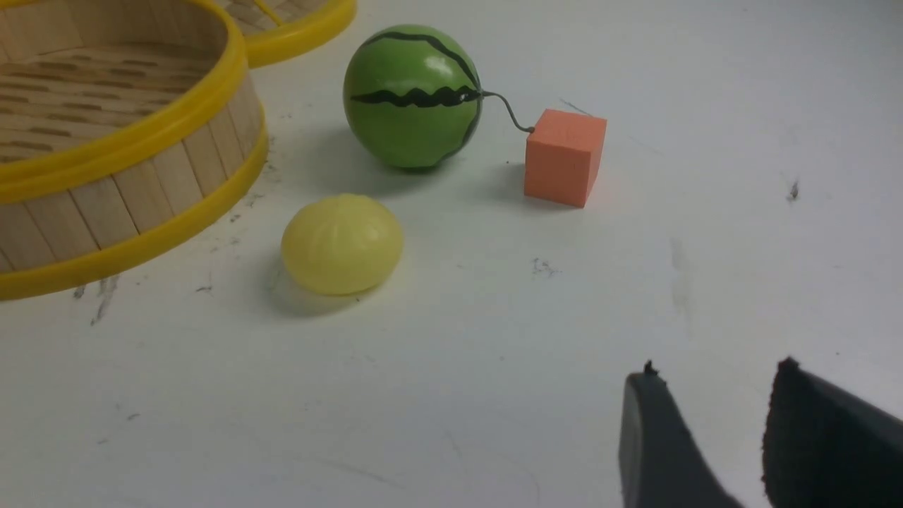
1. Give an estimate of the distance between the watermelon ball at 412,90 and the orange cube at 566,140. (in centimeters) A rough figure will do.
8 cm
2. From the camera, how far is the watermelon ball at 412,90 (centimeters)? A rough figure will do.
33 cm
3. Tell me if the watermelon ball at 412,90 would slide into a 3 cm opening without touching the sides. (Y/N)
N
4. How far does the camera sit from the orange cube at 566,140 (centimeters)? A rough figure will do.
34 cm
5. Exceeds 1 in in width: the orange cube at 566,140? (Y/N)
Y
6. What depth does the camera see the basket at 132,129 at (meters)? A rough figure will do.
0.30 m
